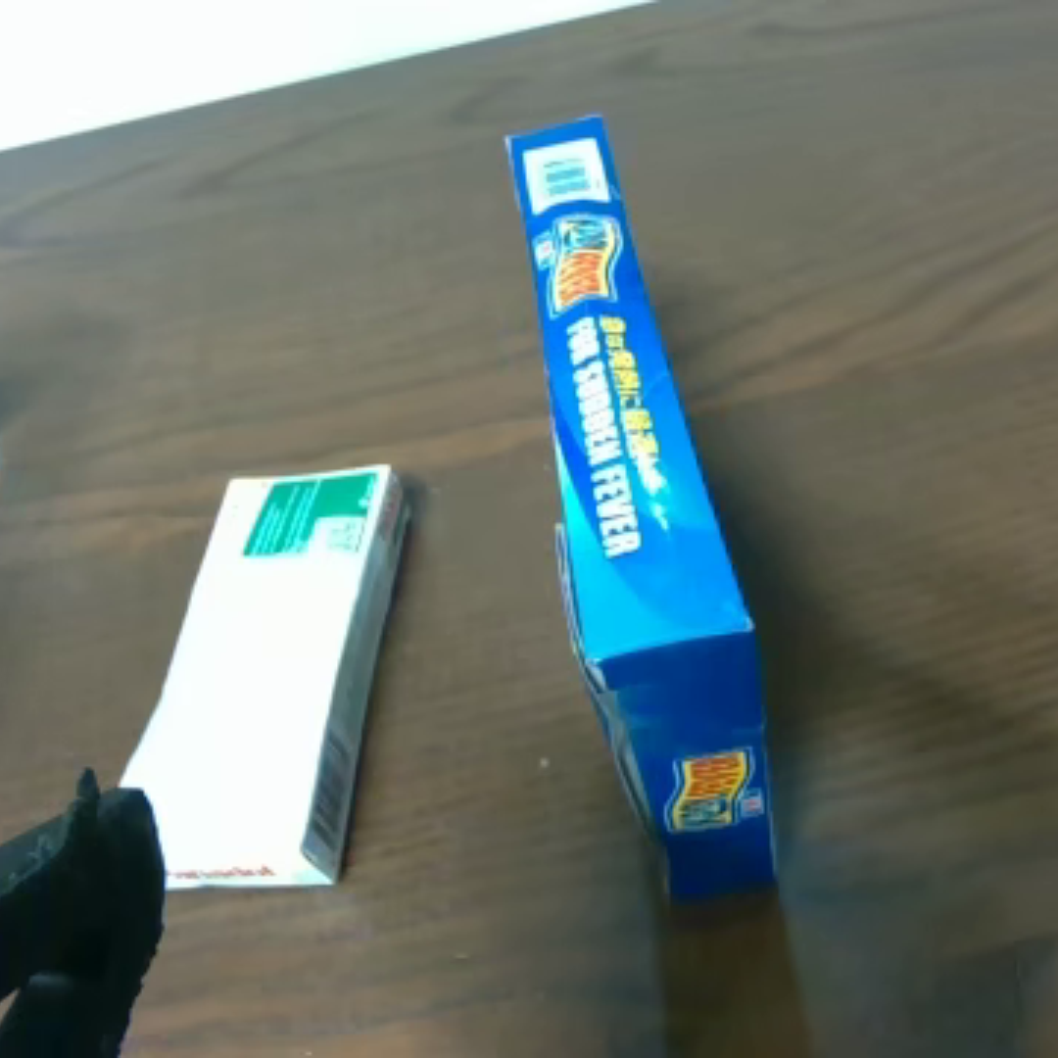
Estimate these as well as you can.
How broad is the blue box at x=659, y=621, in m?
About 0.025 m

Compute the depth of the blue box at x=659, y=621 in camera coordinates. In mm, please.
About 143 mm

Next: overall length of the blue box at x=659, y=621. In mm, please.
About 188 mm

